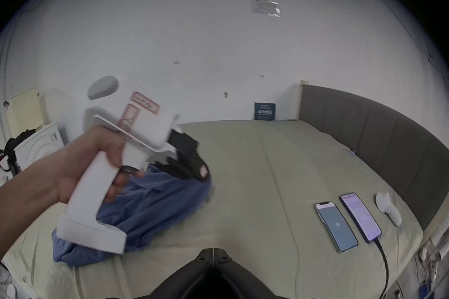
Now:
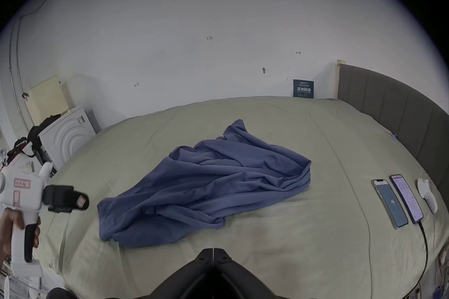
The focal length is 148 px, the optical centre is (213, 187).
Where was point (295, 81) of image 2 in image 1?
[256, 104]
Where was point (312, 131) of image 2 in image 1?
[257, 158]
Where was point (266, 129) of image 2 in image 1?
[210, 158]
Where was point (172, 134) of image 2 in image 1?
hidden
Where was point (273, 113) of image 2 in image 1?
[224, 140]
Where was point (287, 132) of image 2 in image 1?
[230, 161]
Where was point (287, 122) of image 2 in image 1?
[235, 149]
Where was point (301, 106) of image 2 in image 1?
[255, 131]
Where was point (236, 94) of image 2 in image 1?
[198, 118]
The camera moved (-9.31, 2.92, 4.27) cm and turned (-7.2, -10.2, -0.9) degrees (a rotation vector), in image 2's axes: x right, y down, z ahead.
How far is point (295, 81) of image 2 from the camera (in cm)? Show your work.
Match in image 1: (256, 104)
Lens distortion: too large to triangulate
Depth ≈ 79.4 cm
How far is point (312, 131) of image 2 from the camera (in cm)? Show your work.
Match in image 1: (257, 158)
Lens distortion: too large to triangulate
Depth ≈ 40.3 cm
